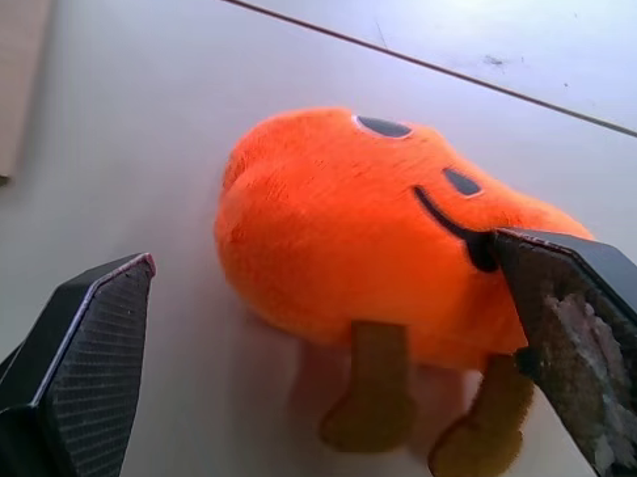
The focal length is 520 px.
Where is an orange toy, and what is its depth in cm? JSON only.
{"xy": [371, 243], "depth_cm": 10.6}
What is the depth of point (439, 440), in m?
0.118
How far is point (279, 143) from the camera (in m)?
0.123
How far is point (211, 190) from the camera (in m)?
0.154
